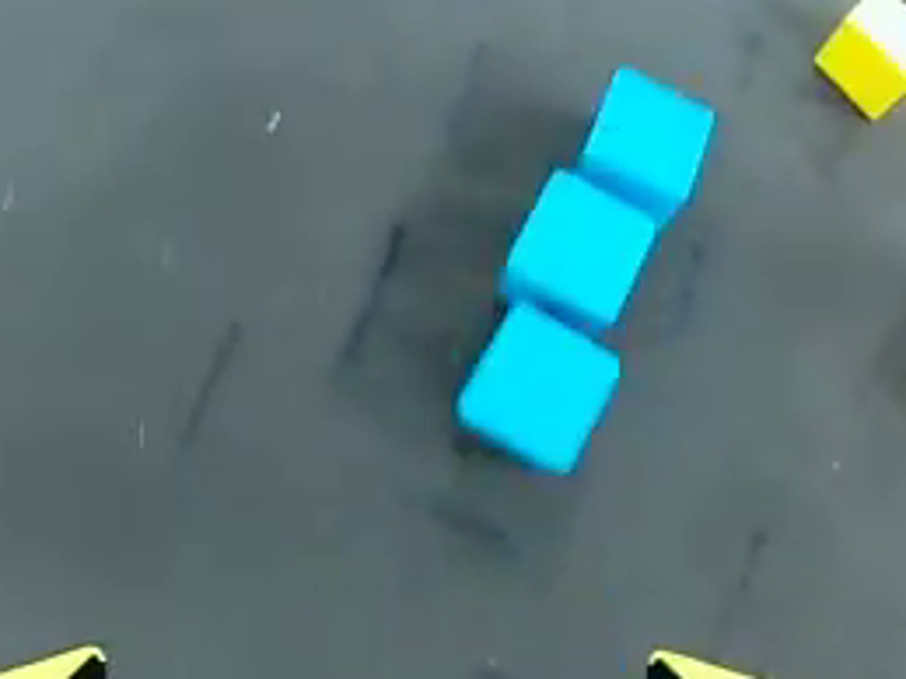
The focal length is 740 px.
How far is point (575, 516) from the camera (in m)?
0.195
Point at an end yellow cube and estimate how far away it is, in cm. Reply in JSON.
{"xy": [879, 47], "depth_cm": 17.4}
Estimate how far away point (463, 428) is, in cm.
20.0
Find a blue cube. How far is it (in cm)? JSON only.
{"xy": [536, 393], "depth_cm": 17.0}
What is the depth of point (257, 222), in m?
0.212
